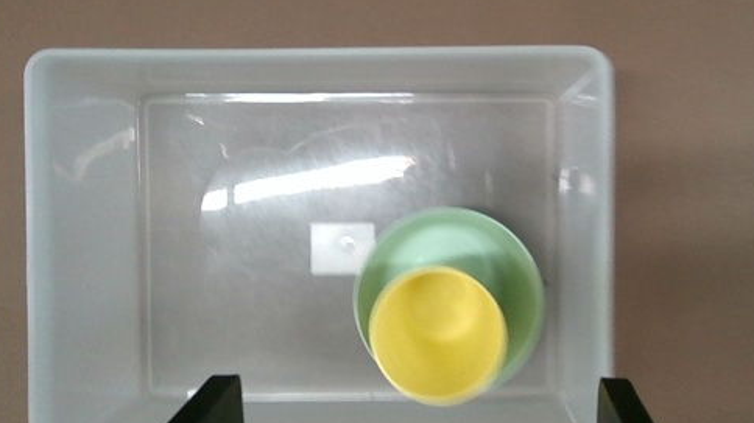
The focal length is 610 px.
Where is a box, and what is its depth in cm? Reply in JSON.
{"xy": [64, 274], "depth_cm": 34.8}
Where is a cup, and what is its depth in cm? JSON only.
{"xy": [438, 335], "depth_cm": 35.6}
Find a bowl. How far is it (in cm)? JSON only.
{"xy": [511, 262], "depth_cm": 38.0}
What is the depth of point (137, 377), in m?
0.42
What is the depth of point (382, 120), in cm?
42.8
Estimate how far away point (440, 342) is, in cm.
35.6
